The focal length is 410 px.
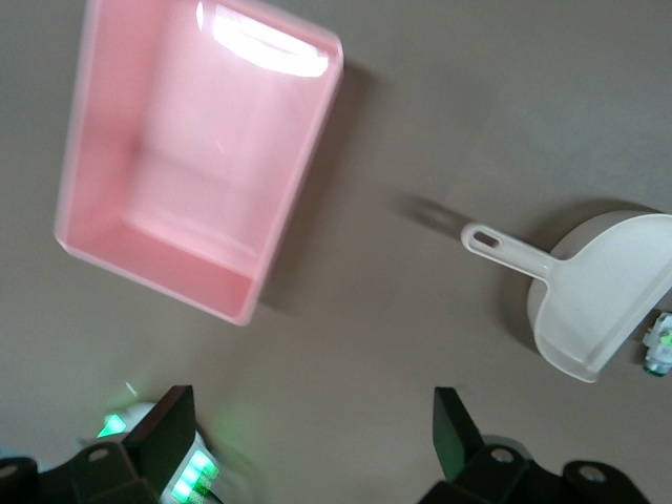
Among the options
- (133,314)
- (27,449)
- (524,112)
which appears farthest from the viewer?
(27,449)

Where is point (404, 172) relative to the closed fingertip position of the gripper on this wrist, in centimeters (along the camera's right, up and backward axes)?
(9.1, 16.5, -33.6)

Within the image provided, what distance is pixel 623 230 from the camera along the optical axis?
480mm

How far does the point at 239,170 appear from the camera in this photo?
0.519 metres

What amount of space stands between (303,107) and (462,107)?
7.31 inches

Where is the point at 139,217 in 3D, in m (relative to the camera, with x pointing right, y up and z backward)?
(-0.276, 0.053, -0.559)

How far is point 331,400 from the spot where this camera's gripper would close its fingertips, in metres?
0.487

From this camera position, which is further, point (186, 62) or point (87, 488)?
point (186, 62)

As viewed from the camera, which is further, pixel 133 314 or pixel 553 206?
pixel 133 314

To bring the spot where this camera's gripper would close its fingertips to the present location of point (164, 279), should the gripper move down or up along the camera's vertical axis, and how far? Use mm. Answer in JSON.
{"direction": "up", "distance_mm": 34}

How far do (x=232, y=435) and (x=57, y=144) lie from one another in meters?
0.506

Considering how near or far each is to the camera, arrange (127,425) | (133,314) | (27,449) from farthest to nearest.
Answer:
(27,449), (127,425), (133,314)

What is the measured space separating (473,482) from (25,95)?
2.181ft

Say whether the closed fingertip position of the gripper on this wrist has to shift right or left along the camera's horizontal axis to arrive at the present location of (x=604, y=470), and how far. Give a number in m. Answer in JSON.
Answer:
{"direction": "right", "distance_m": 0.072}

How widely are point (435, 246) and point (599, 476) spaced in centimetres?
44.2

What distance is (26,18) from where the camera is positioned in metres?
0.491

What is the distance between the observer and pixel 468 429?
11.8 centimetres

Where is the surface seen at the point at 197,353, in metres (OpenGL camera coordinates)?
(-0.217, -0.149, -0.623)

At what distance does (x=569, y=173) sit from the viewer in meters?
0.479

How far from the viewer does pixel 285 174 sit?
0.515 meters

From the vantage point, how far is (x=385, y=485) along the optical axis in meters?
0.668

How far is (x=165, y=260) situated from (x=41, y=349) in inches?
12.60

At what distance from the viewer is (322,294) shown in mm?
567

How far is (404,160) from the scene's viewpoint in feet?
1.626

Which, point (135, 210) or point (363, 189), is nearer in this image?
point (363, 189)

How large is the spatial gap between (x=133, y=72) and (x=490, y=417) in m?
0.659

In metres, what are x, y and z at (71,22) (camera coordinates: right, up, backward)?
(-0.322, 0.282, -0.487)
